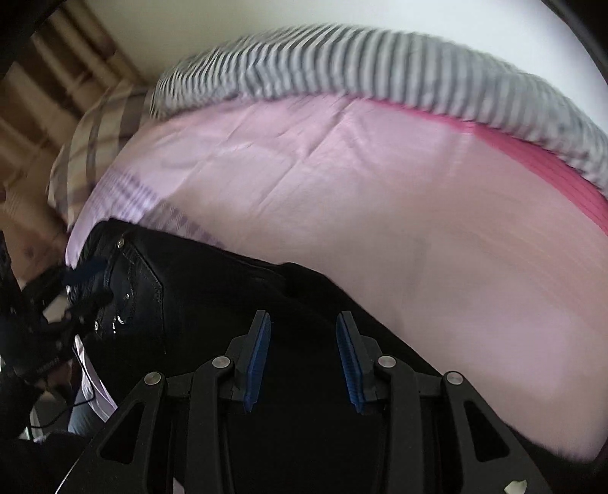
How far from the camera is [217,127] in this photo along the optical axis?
12.36 inches

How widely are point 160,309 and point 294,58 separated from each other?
12.71 inches

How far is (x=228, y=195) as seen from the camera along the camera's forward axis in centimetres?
23.8

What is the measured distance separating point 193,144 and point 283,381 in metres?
0.356

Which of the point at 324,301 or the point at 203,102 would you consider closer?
the point at 324,301

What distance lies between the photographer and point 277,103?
292mm

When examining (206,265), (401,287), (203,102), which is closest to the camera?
(401,287)

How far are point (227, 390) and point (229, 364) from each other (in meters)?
0.010

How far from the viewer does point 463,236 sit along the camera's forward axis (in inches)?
6.02

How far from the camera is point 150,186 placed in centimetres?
30.7

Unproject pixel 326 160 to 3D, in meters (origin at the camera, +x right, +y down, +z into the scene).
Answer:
(0.024, -0.097, 0.219)

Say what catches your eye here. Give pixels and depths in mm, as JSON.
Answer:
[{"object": "pants", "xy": [212, 288], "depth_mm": 174}]

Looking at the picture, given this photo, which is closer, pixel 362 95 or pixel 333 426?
pixel 333 426

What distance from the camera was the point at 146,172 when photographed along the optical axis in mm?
334

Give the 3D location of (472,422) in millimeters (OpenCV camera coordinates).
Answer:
(53, 52, 45)

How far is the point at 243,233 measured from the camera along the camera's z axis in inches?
8.35

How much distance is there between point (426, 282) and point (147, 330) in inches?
9.52

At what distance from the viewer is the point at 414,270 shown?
156 mm
